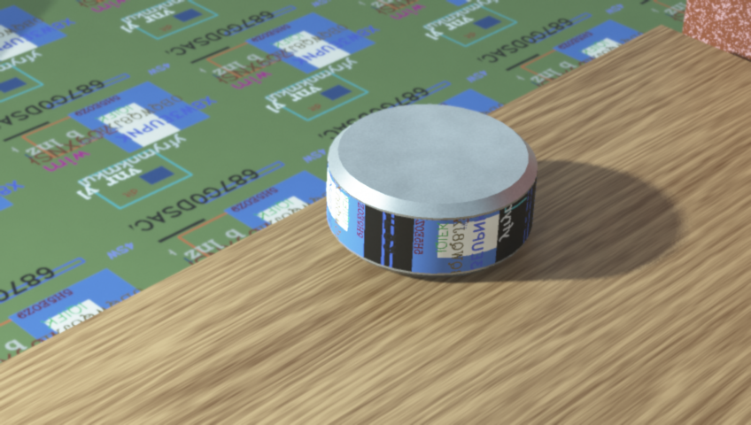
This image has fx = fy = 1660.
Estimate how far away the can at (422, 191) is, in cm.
66.2
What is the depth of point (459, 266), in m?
0.650
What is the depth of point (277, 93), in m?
2.228
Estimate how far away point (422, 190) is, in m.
0.644
